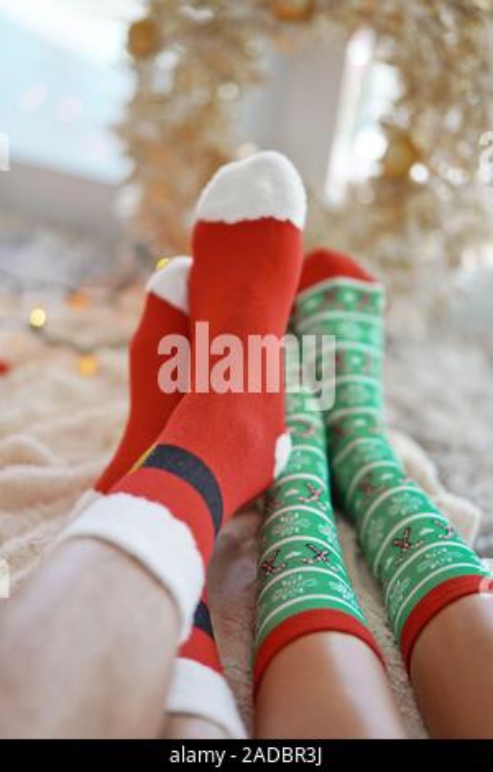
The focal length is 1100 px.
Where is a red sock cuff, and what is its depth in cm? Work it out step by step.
Location: (306, 629)
Edge pixels: (257, 652), (359, 621)
Apparent size = √((359 − 257)² + (652 − 621)²) = 107 px
Actual size ≈ 7.0 cm
Depth = focal length × actual size ÷ apparent size = 1100 × 7.0 ÷ 107 = 72.0 cm
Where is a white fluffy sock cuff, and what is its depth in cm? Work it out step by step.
Location: (148, 546)
Edge pixels: (96, 501), (201, 590)
Apparent size = √((201 − 96)² + (590 − 501)²) = 138 px
Actual size ≈ 8.4 cm
Depth = focal length × actual size ÷ apparent size = 1100 × 8.4 ÷ 138 = 67.0 cm
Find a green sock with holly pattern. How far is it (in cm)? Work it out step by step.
Location: (303, 547)
Edge pixels: (257, 685), (306, 393)
Apparent size = √((306 − 257)² + (685 − 393)²) = 296 px
Actual size ≈ 21.6 cm
Depth = focal length × actual size ÷ apparent size = 1100 × 21.6 ÷ 296 = 80.3 cm
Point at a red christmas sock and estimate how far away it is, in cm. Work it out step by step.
Location: (217, 419)
Edge pixels: (184, 636), (276, 153)
Apparent size = √((276 − 184)² + (636 − 153)²) = 492 px
Actual size ≈ 37.9 cm
Depth = focal length × actual size ÷ apparent size = 1100 × 37.9 ÷ 492 = 84.7 cm
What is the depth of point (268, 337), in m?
0.93
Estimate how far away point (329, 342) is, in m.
1.11
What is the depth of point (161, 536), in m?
0.67
